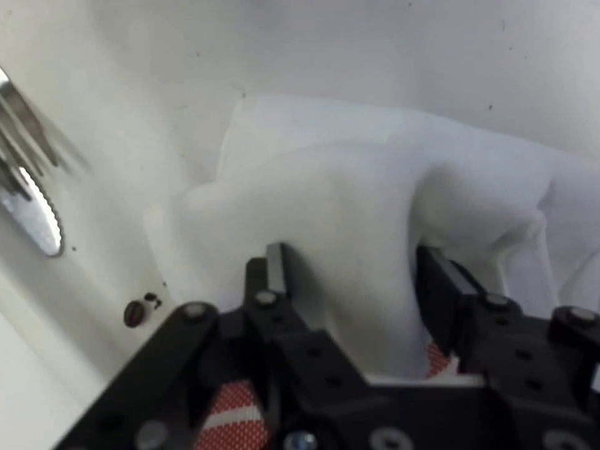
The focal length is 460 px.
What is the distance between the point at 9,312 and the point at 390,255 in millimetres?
139

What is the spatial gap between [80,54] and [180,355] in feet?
0.441

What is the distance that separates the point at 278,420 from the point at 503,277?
9.6 centimetres

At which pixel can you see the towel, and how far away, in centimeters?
[364, 232], 13.9 centimeters

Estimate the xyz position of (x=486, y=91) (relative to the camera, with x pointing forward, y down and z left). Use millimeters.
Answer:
(192, -54, -75)

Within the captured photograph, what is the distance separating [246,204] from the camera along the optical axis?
14.9 centimetres

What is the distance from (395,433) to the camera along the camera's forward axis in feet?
0.246

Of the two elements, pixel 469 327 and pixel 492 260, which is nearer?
pixel 469 327

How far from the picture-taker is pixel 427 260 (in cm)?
16.0

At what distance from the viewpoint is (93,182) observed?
17.9 centimetres

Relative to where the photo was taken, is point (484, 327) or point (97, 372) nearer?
point (484, 327)

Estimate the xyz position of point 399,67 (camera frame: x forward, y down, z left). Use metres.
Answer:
(0.187, -0.063, -0.039)

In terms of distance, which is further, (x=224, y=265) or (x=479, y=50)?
(x=479, y=50)

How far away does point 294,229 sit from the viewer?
147 millimetres

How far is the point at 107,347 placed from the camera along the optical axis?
18.0 cm

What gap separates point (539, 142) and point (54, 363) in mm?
211

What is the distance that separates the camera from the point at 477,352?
0.121 meters

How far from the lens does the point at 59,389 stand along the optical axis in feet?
0.621
